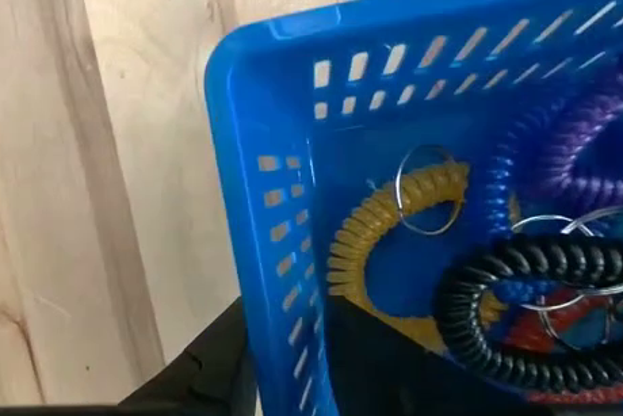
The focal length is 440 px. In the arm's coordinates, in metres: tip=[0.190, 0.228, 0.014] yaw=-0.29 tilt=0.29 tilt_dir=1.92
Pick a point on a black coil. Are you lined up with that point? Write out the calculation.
Black coil: pixel (583, 262)
Going straight down, the gripper lands at: (300, 313)
Gap right in the image ≈ 0.062 m
Gap up in the image ≈ 0.014 m
Image right, in the arm's axes = (cos(yaw), sin(yaw)) = (cos(-0.29), sin(-0.29)) = (0.958, -0.286)
Image up, in the arm's axes = (-sin(yaw), cos(yaw)) = (0.286, 0.958)
Move = gap right × image right + gap up × image up = 0.062 × (0.958, -0.286) + 0.014 × (0.286, 0.958) = (0.063, -0.004) m
New position = tip + move = (0.190, 0.228) + (0.063, -0.004) = (0.253, 0.224) m
Distance to move = √(0.063² + (-0.004)²) = 0.063 m
Lined up (within 0.02 m)? 0.063 ≥ 0.02, so no
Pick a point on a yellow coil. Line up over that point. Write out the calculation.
Yellow coil: pixel (435, 183)
Going straight down, the gripper lands at: (300, 313)
Gap right in the image ≈ 0.034 m
Gap up in the image ≈ 0.032 m
Image right, in the arm's axes = (cos(yaw), sin(yaw)) = (cos(-0.29), sin(-0.29)) = (0.958, -0.286)
Image up, in the arm's axes = (-sin(yaw), cos(yaw)) = (0.286, 0.958)
Move = gap right × image right + gap up × image up = 0.034 × (0.958, -0.286) + 0.032 × (0.286, 0.958) = (0.042, 0.021) m
New position = tip + move = (0.190, 0.228) + (0.042, 0.021) = (0.232, 0.249) m
Distance to move = √(0.042² + 0.021²) = 0.047 m
Lined up to begin with (within 0.02 m)? 0.047 ≥ 0.02, so no
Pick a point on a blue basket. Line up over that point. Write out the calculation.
Blue basket: pixel (348, 81)
Going straight down, the gripper lands at: (300, 313)
Gap right in the image ≈ 0.010 m
Gap up in the image ≈ 0.053 m
Image right, in the arm's axes = (cos(yaw), sin(yaw)) = (cos(-0.29), sin(-0.29)) = (0.958, -0.286)
Image up, in the arm's axes = (-sin(yaw), cos(yaw)) = (0.286, 0.958)
Move = gap right × image right + gap up × image up = 0.010 × (0.958, -0.286) + 0.053 × (0.286, 0.958) = (0.025, 0.048) m
New position = tip + move = (0.190, 0.228) + (0.025, 0.048) = (0.215, 0.276) m
Distance to move = √(0.025² + 0.048²) = 0.054 m
Lined up to begin with (within 0.02 m)? 0.054 ≥ 0.02, so no
